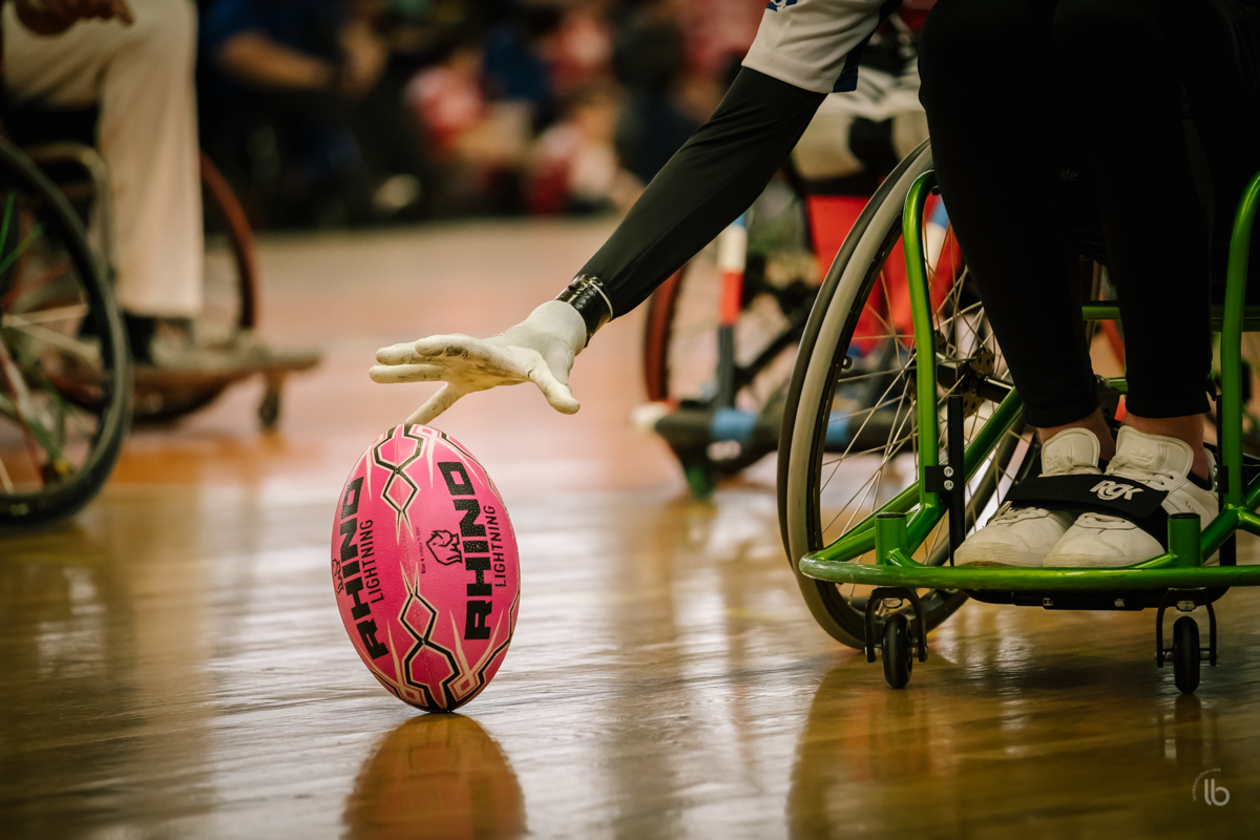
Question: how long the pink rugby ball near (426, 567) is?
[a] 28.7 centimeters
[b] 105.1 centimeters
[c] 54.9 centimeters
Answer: a

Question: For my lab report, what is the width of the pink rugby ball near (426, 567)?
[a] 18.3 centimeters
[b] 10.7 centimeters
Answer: a

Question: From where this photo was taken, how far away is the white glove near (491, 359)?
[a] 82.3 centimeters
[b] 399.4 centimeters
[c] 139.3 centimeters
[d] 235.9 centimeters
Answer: d

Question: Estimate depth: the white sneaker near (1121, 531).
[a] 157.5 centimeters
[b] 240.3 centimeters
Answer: b

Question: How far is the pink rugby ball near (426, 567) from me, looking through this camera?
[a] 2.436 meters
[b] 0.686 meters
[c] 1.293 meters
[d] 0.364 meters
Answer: a

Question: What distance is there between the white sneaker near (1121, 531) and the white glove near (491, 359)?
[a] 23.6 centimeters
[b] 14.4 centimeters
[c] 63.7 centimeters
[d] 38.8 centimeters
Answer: c

